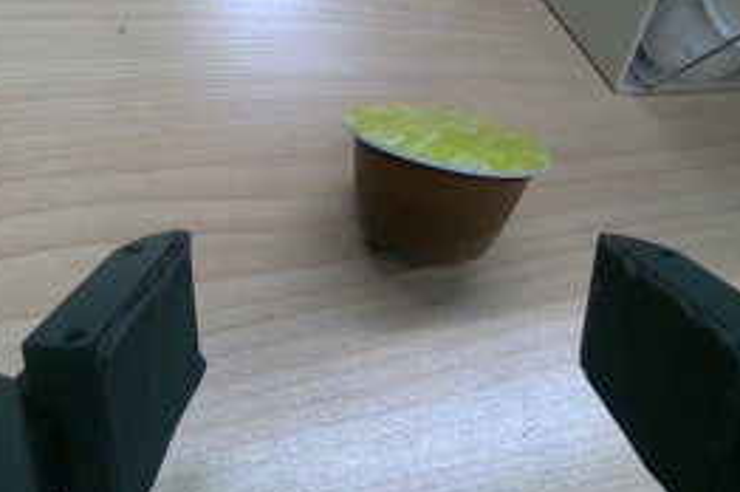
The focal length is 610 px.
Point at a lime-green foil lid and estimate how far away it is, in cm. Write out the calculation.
Location: (442, 139)
Endpoints: (345, 120), (548, 160)
Span in the image = √((548 - 345)² + (160 - 120)²) = 207 px
Real span ≈ 5.1 cm
Depth = focal length × real span / span in the image = 610 × 5.1 / 207 = 15.0 cm
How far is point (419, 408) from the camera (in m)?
0.148
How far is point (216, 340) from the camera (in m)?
0.149
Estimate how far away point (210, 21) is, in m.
0.224
